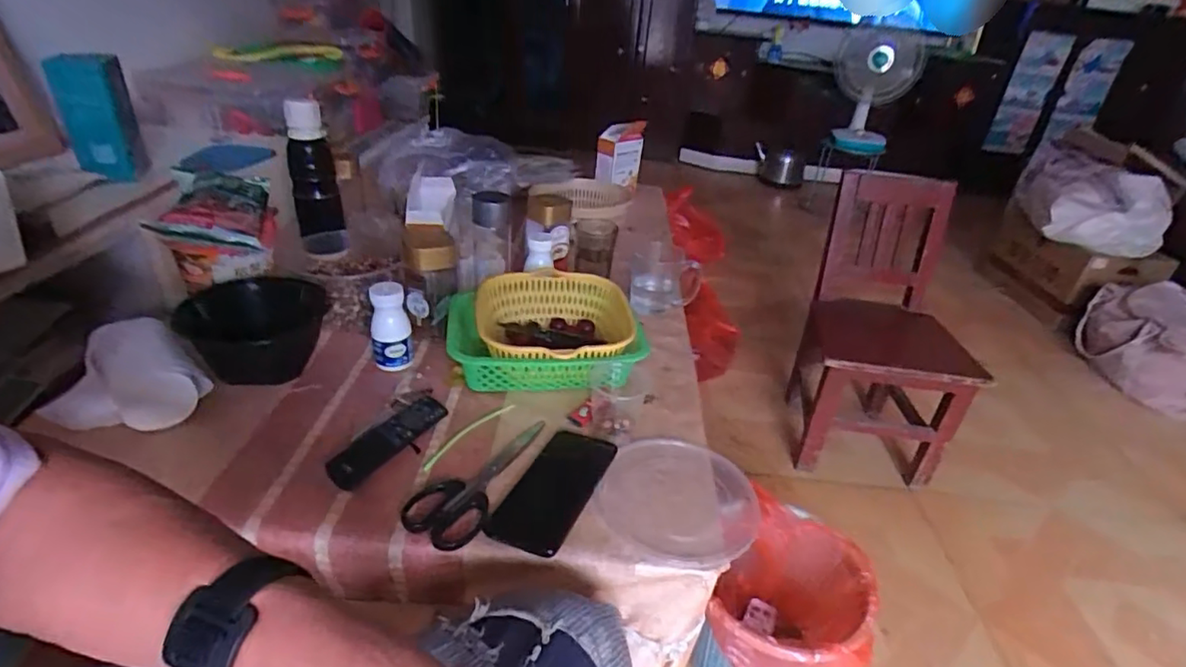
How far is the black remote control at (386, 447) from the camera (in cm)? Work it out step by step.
Edges: (338, 487), (437, 399)
True size parallel to the image plane ≈ 14.4 cm
Size in the image = √((437 - 338)² + (487 - 399)²) = 132 px
Focal length ≈ 590 px
Distance from the camera = focal length × true size / size in the image = 590 × 14.4 / 132 = 64.4 cm
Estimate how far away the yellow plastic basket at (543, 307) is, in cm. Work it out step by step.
Edges: (474, 314), (633, 314)
True size parallel to the image plane ≈ 21.2 cm
Size in the image = 633 - 474 = 159 px
Distance from the camera = focal length × true size / size in the image = 590 × 21.2 / 159 = 78.7 cm
